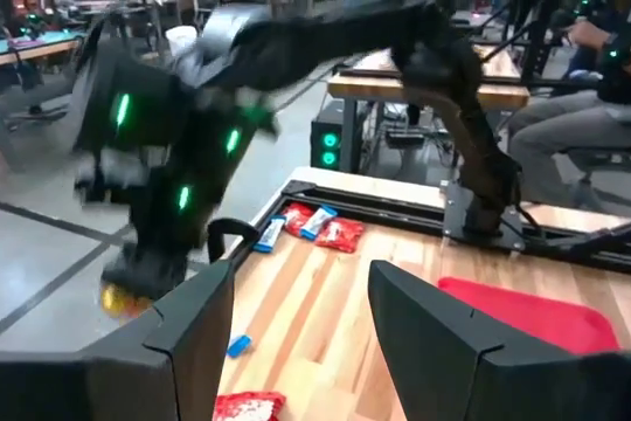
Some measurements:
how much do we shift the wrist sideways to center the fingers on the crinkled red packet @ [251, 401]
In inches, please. left 1.3
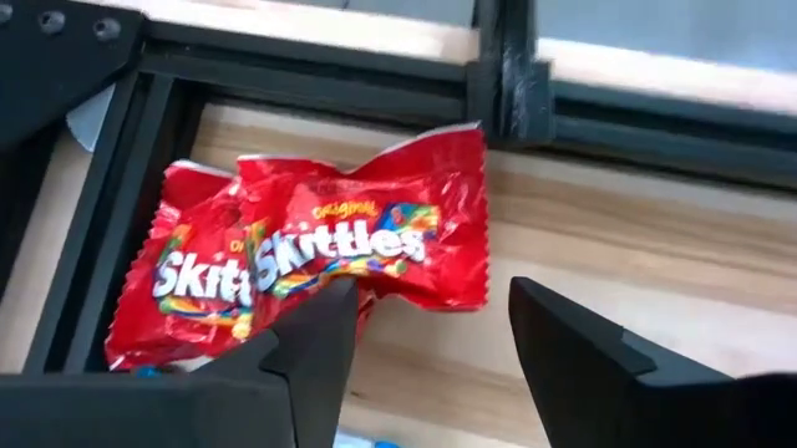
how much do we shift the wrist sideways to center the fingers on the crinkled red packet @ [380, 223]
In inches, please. left 0.6
